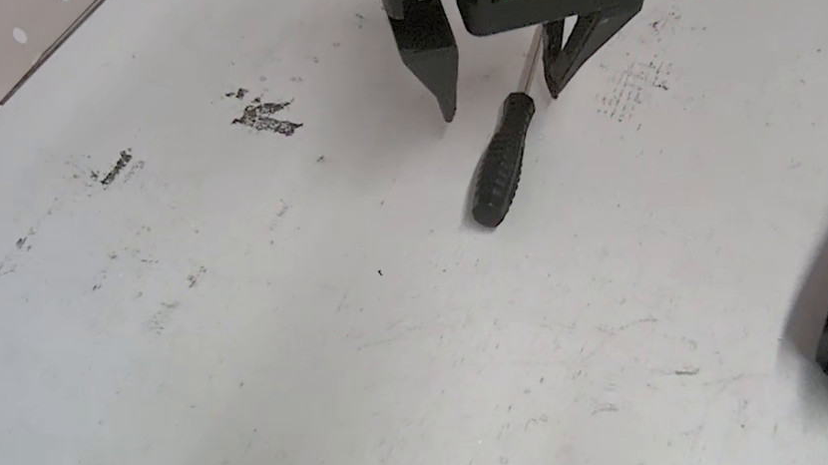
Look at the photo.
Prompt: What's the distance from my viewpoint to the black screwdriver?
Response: ~300 mm.

